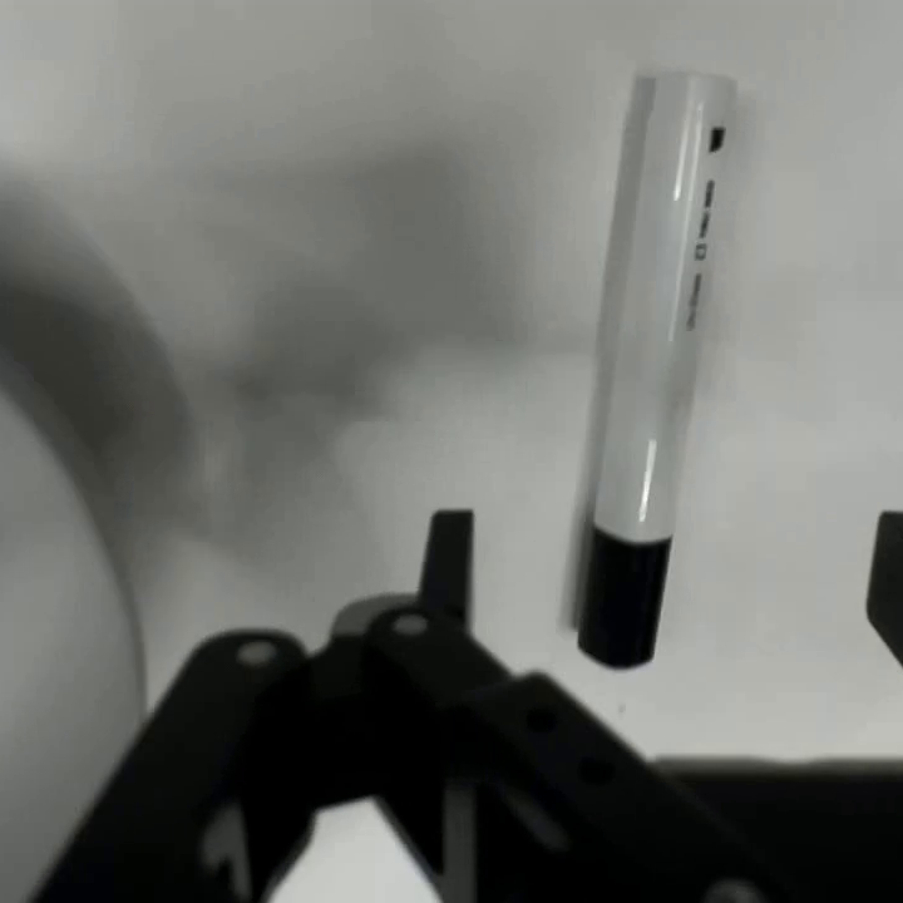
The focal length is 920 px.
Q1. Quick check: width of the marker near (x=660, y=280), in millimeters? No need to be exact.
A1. 21 millimetres

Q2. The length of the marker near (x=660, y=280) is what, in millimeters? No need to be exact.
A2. 142 millimetres

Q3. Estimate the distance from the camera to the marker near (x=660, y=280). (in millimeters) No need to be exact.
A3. 219 millimetres

